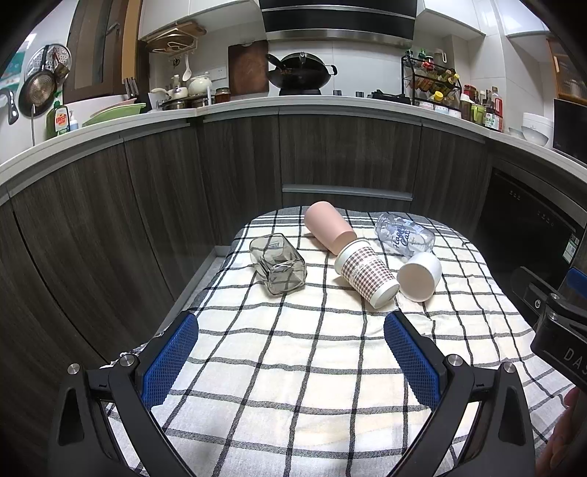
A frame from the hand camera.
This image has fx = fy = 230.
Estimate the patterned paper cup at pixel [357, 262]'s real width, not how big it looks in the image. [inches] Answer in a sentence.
In reality, the patterned paper cup at pixel [357, 262] is 2.3 inches wide.
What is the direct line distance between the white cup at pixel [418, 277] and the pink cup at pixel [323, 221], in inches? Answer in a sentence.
Taking depth into account, the white cup at pixel [418, 277] and the pink cup at pixel [323, 221] are 8.3 inches apart.
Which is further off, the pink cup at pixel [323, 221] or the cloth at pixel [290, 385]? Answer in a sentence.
Between the pink cup at pixel [323, 221] and the cloth at pixel [290, 385], the greater distance from the camera belongs to the pink cup.
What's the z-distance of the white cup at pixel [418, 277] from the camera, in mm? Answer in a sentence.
The depth of the white cup at pixel [418, 277] is 302 millimeters.
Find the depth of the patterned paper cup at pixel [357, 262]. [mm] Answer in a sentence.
In camera coordinates, the patterned paper cup at pixel [357, 262] has a depth of 322 millimeters.
